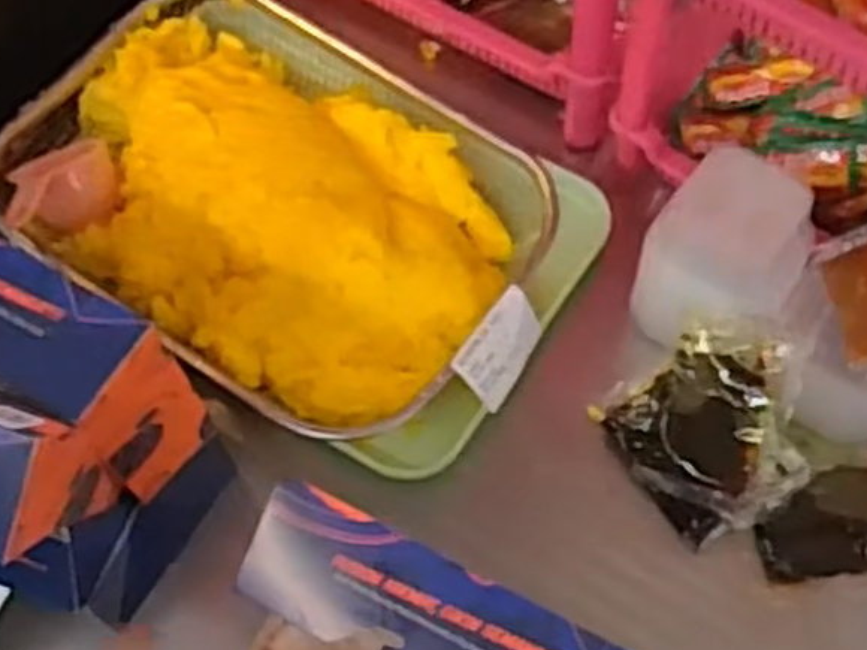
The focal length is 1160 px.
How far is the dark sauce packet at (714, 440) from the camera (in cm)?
61.9
